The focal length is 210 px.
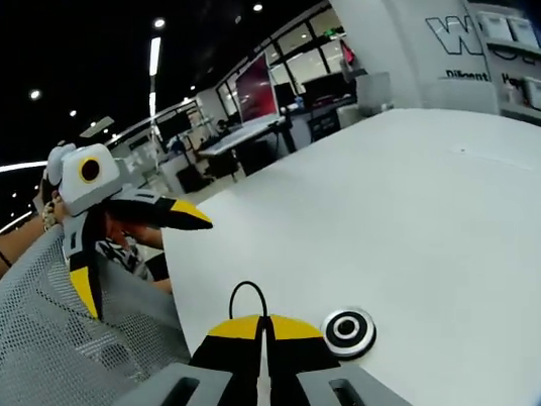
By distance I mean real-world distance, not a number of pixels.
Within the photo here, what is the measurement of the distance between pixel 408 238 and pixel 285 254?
15.2 cm

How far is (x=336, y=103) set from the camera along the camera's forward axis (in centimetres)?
198.2

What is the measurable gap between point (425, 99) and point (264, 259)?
226.6cm

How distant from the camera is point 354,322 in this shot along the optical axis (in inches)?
5.15

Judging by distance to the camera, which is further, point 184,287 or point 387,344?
point 184,287

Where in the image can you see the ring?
(246, 284)

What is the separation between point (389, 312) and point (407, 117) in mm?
839

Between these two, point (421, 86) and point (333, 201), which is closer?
point (333, 201)

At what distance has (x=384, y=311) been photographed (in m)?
0.146

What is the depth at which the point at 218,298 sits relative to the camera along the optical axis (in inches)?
8.91

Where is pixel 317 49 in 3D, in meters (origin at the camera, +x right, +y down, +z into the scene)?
(0.813, -2.607, 2.903)

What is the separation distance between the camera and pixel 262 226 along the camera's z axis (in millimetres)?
339

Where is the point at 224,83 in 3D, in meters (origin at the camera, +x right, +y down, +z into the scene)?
(-1.137, -3.031, 4.715)

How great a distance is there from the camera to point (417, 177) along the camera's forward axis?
306 millimetres

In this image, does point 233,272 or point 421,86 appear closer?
point 233,272

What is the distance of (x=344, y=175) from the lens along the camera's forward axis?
40.7 cm

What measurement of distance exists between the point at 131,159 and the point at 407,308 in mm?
5514

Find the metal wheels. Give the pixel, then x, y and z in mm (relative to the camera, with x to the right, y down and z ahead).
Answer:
(349,330), at (58, 92, 128)

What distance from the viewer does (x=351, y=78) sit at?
205.9 cm
